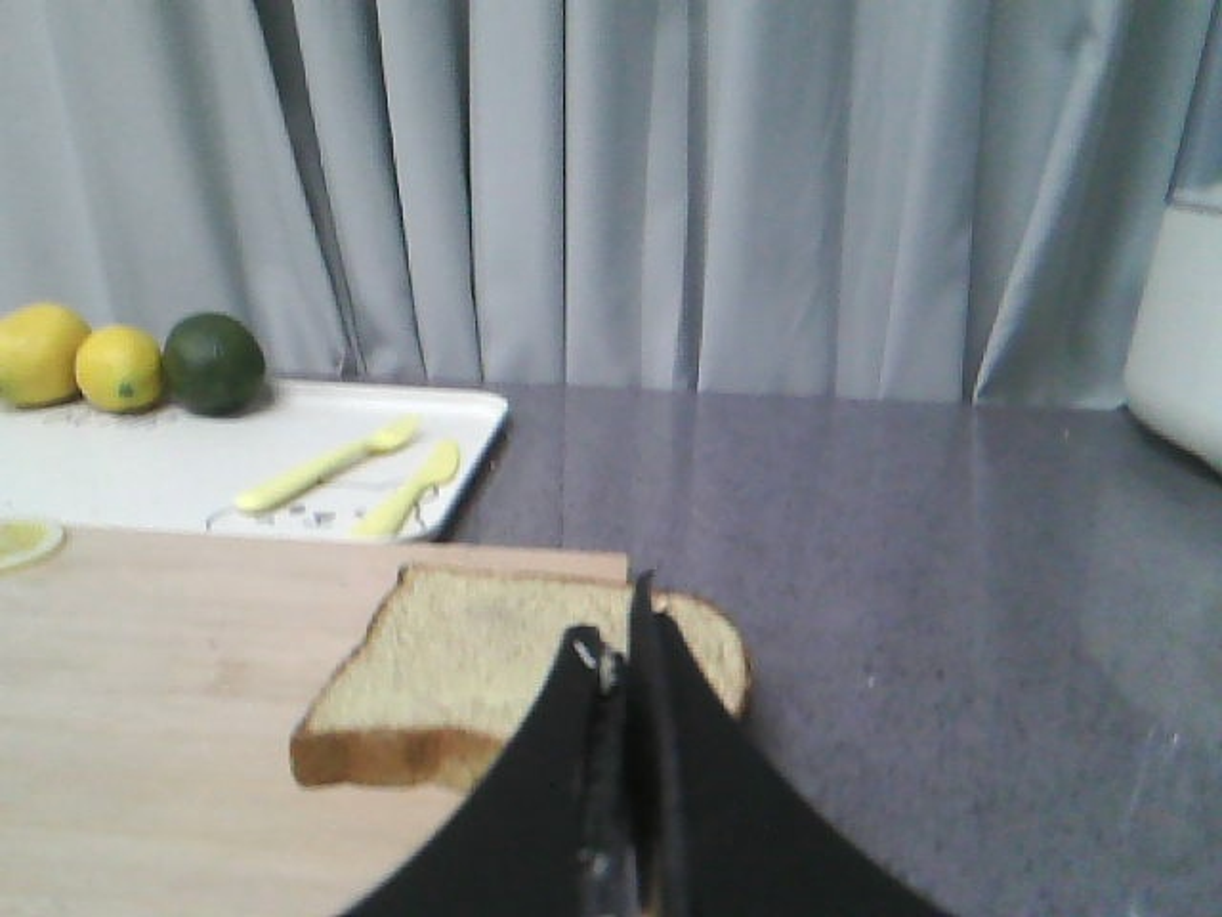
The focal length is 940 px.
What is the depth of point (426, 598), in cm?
37.2
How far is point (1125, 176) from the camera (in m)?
0.71
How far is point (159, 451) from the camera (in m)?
0.61
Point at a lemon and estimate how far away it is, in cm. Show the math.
Location: (44, 333)
Edges: (44, 302), (44, 404)
Span in pixels = 404 - 302 = 102 px
Actual span ≈ 7.4 cm
Distance = focal length × actual span / span in pixels = 940 × 7.4 / 102 = 68.2 cm
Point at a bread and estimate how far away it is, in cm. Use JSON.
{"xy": [447, 669], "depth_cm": 32.8}
